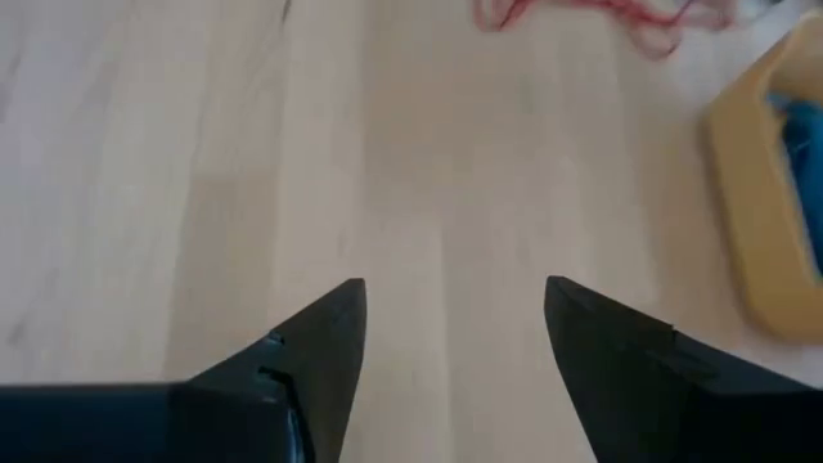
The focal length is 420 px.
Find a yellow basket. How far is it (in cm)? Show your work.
Location: (778, 275)
Endpoints: (765, 55), (765, 323)
Size in pixels = 323 - 55 = 268 px
Actual size ≈ 16.8 cm
Distance from the camera = focal length * actual size / size in pixels = 420 * 16.8 / 268 = 26.3 cm
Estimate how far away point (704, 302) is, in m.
0.269
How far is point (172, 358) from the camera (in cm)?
20.1
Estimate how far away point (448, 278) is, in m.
0.240
